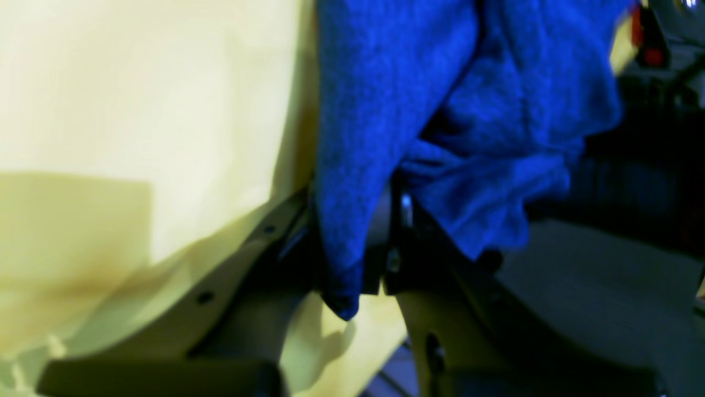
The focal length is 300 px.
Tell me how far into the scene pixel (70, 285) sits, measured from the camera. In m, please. It's 0.076 m away.
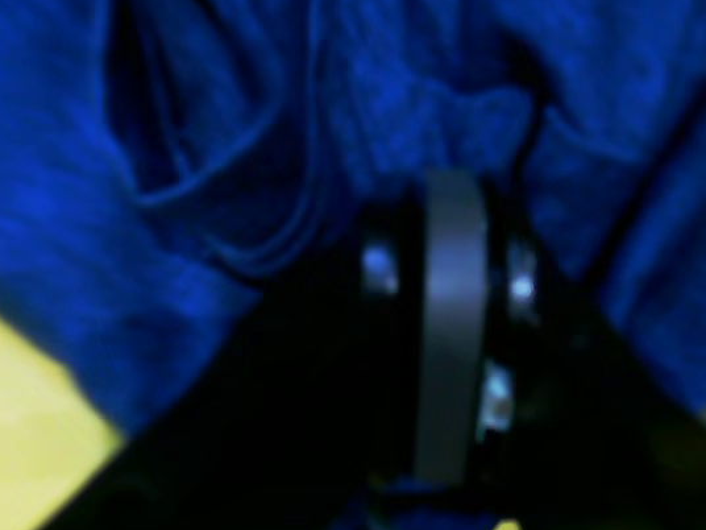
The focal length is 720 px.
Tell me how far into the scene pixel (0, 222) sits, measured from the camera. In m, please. It's 0.107 m away.
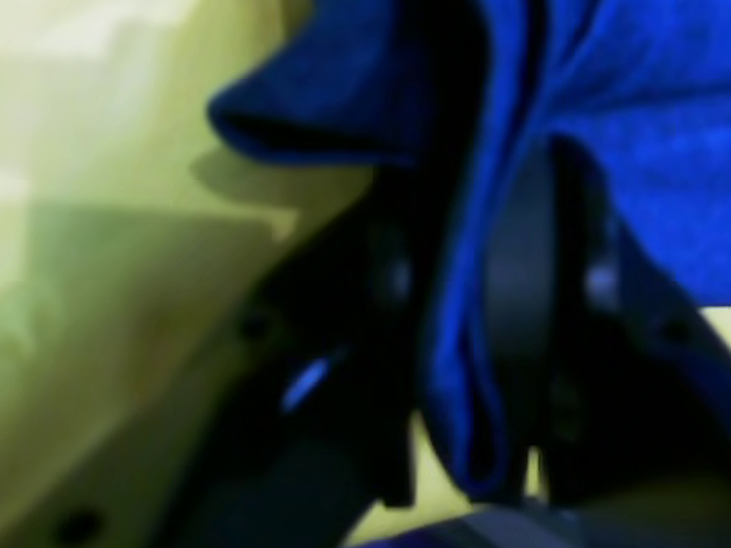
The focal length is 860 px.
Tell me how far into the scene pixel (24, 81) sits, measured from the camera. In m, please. It's 0.110 m away.
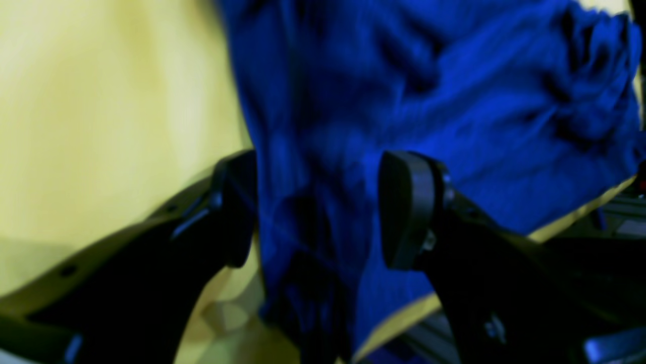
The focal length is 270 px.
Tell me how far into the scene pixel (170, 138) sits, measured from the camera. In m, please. It's 0.102 m away.
